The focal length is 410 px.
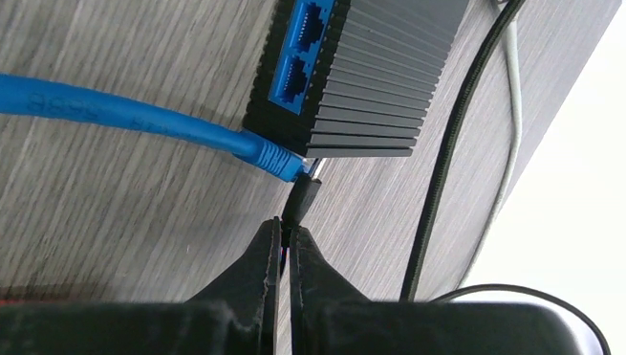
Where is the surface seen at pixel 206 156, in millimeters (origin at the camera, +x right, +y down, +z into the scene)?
(-33, -6, 125)

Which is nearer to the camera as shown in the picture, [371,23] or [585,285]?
[371,23]

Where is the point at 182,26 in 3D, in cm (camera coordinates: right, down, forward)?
(-3.3, -3.8, 10.1)

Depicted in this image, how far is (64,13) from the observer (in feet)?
0.267

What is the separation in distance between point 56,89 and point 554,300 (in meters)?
0.488

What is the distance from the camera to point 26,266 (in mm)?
98

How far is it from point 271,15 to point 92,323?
10.6 centimetres

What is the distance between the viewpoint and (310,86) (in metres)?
0.116

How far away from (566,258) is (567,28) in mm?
237

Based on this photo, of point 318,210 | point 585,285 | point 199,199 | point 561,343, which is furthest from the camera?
point 585,285

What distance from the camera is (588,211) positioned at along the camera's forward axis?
44.3 centimetres

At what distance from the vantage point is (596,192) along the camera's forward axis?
1.452 feet

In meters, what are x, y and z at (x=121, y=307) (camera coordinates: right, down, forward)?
(-0.016, 0.011, 0.033)

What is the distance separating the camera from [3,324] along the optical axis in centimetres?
3.2

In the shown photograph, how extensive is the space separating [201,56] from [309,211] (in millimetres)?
92

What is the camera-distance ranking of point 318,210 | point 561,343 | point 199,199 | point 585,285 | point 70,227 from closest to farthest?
point 561,343, point 70,227, point 199,199, point 318,210, point 585,285

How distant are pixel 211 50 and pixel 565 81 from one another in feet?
1.380

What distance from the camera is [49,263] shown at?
0.102m

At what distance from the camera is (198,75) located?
11.1cm

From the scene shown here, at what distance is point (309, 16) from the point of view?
116mm

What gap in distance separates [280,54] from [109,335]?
0.329ft

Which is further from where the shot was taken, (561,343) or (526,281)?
(526,281)
